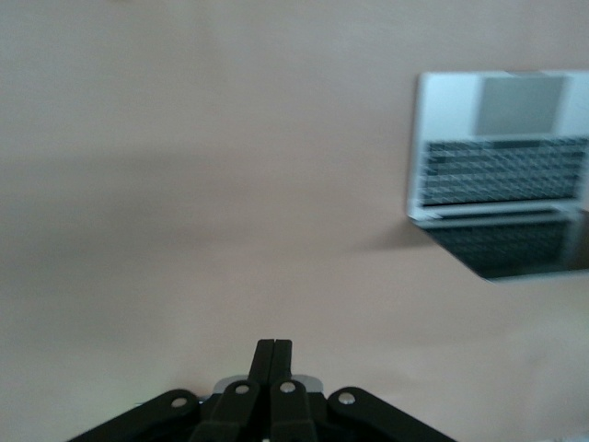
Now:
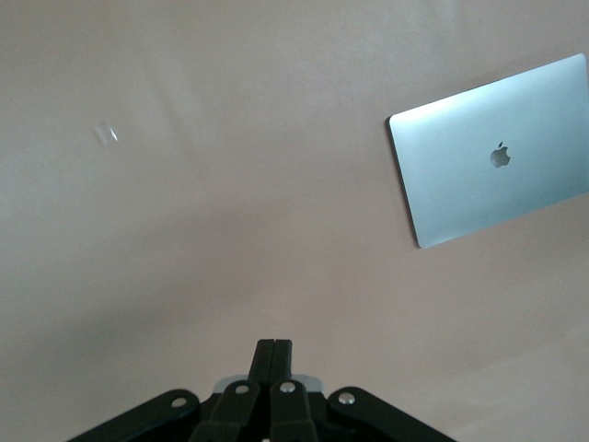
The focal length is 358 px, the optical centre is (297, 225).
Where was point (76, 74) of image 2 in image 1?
out of view
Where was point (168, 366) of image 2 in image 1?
[127, 267]
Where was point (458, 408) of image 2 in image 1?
[394, 375]
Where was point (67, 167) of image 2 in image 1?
[63, 14]
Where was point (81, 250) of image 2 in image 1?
[59, 118]
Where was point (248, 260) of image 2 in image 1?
[240, 180]
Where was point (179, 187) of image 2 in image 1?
[187, 79]
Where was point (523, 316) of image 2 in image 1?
[479, 307]
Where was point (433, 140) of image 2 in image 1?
[458, 112]
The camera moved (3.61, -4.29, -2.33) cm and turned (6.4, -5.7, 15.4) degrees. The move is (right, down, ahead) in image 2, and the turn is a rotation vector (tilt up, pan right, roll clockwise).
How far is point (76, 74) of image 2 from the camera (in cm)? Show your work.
In image 1: out of view, so can't triangulate
Depth by eye ≈ 45.9 cm
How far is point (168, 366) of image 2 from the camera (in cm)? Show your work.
In image 1: (127, 267)
Lens distortion: small
With the camera's turn undone = (127, 267) rotated by (-6.4, 5.7, -15.4) degrees = (187, 344)
Disparity in y = 344 − 366 = -22 px
Pixels from centre = 344 − 225 = 119 px
Depth = (focal length × move down − pixels from centre × move ahead) ÷ disparity = (358 × (-4.29) − 119 × (-2.33)) ÷ (-22) = (-1535.82 − (-277.27)) ÷ (-22) = -1258.55 ÷ (-22) = 57.2 cm
